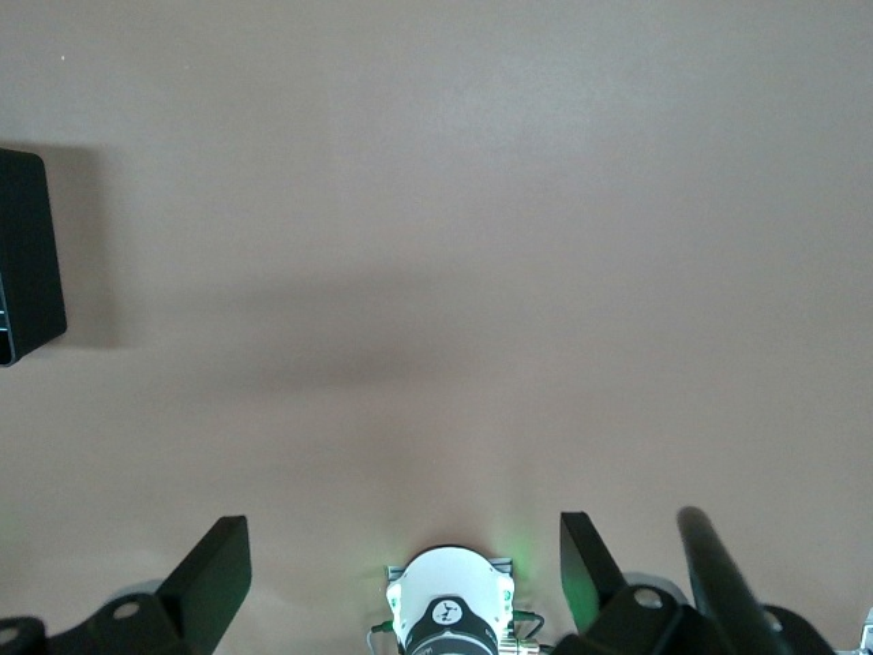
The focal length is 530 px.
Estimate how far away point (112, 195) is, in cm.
63.7
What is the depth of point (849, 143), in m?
0.614
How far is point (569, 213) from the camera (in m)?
0.640
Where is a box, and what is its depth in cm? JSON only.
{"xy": [29, 258], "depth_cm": 59.2}
